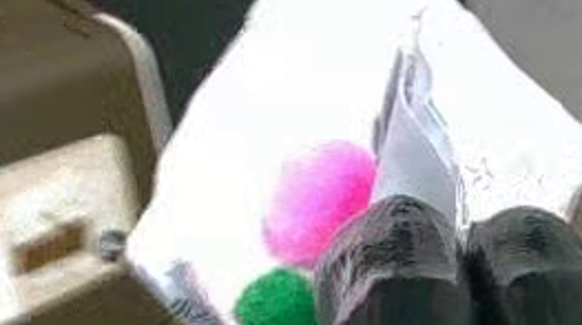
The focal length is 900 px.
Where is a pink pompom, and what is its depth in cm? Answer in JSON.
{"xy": [324, 189], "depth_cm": 12.9}
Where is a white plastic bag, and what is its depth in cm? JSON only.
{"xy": [357, 76], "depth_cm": 13.7}
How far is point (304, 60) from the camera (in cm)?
13.8
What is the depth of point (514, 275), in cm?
8.3
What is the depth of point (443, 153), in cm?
12.5
